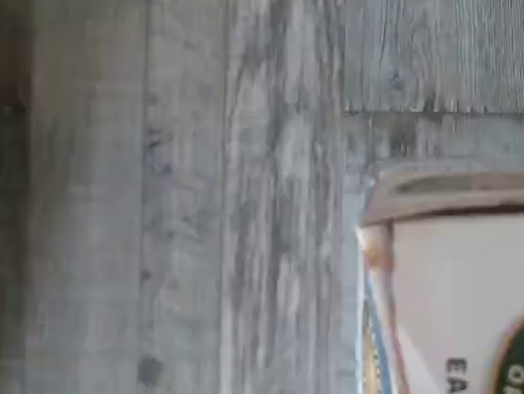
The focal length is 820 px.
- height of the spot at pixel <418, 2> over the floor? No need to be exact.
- The spot at pixel <418, 2> is 0cm above the floor.
